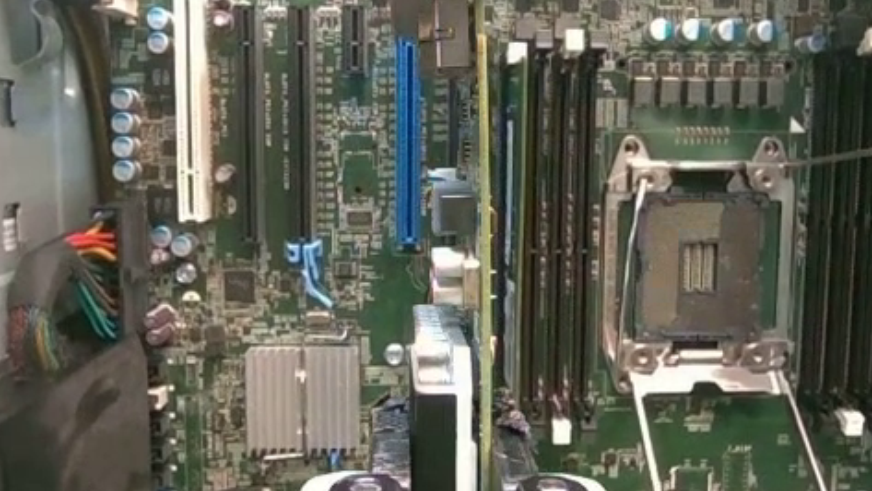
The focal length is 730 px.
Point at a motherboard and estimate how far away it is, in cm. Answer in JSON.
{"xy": [284, 15], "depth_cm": 27.9}
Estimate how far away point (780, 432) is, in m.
0.30
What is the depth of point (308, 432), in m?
0.29
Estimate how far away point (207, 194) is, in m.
0.28
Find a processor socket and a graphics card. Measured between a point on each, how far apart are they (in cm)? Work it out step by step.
Processor socket: at (699, 248), depth ≈ 28.8 cm
Graphics card: at (445, 405), depth ≈ 12.5 cm
Difference in the image plane ≈ 11.0 cm
Depth difference = 28.8 - 12.5 = 16.3 cm
Total distance = √(difference in the image plane² + depth difference²) = √(11.0² + 16.3²) = 19.7 cm
